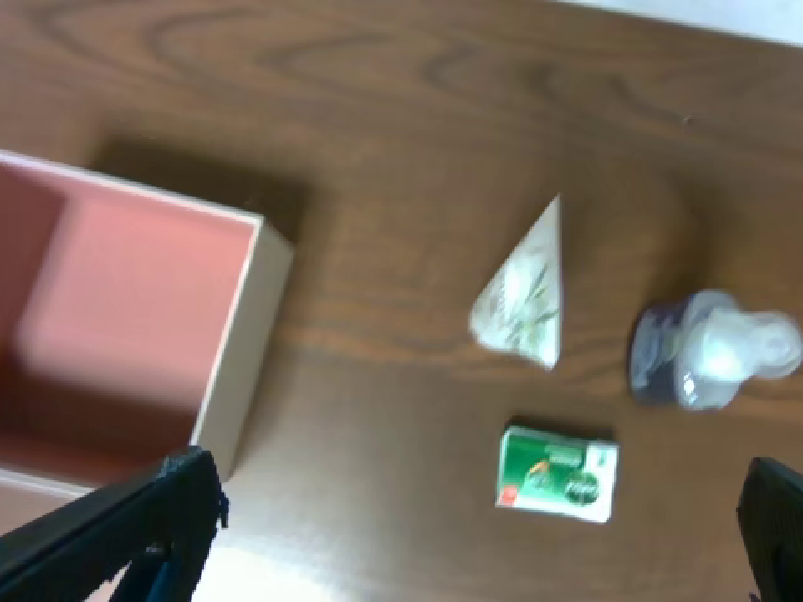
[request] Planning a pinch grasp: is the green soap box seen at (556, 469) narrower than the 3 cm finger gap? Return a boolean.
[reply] False
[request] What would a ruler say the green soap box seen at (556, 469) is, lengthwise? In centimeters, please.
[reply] 8.7 cm
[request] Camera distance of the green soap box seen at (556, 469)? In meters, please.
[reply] 0.406 m
